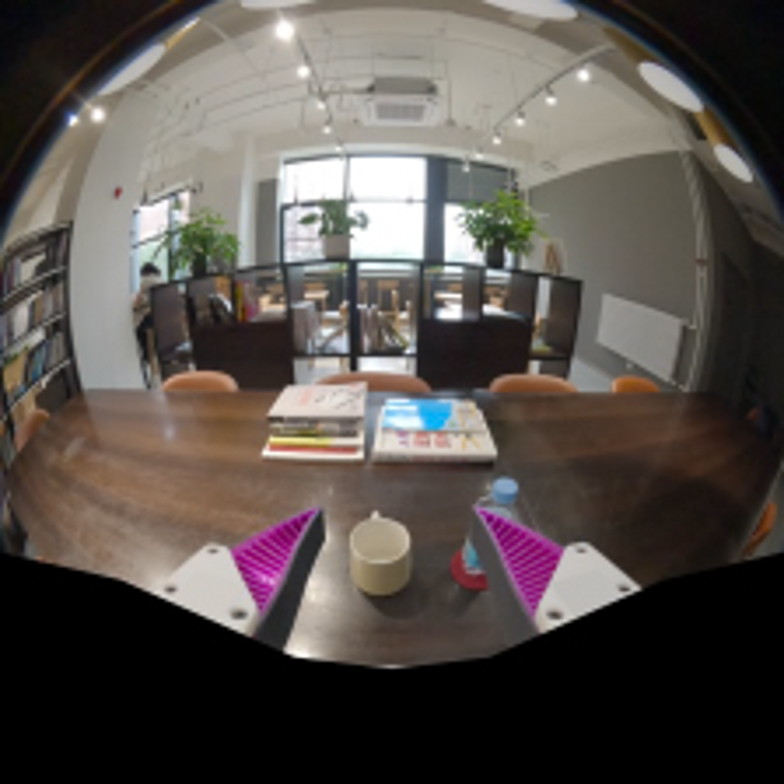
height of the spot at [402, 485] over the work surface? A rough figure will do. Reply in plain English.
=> It's 0 millimetres up.
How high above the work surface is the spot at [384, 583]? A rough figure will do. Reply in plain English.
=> Its height is 39 millimetres.
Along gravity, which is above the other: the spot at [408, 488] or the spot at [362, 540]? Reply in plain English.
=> The spot at [362, 540] is higher.
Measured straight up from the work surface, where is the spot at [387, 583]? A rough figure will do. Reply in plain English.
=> It's 38 millimetres up.
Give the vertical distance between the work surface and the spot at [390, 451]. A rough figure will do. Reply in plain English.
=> It's 30 millimetres up.
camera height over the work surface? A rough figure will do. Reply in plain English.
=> The camera is at 419 millimetres.
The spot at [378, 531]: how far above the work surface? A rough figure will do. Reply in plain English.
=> It's 75 millimetres up.
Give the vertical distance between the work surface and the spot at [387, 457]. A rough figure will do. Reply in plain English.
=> Its height is 17 millimetres.
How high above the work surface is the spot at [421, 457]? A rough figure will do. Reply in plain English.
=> It's 19 millimetres up.
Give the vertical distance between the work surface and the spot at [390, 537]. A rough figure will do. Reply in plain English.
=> It's 69 millimetres up.
